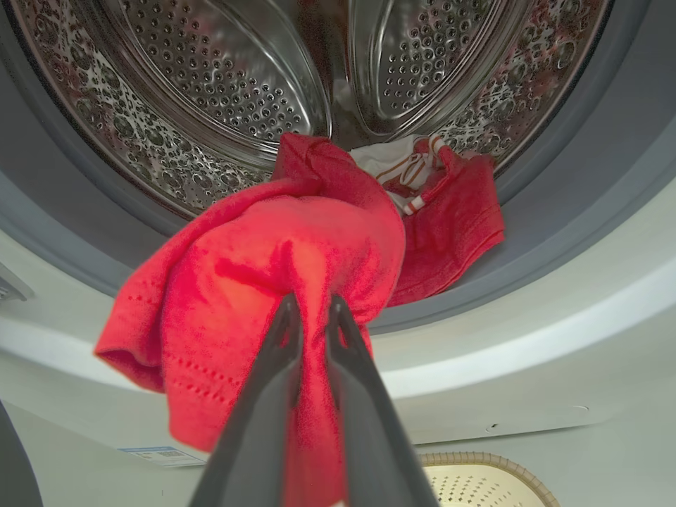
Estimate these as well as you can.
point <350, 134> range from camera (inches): 19.7
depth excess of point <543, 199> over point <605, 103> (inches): 1.2
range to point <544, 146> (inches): 8.2
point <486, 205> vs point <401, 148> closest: point <486, 205>
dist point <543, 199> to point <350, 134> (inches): 13.7
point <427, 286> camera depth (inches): 8.7
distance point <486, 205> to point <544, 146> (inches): 1.8
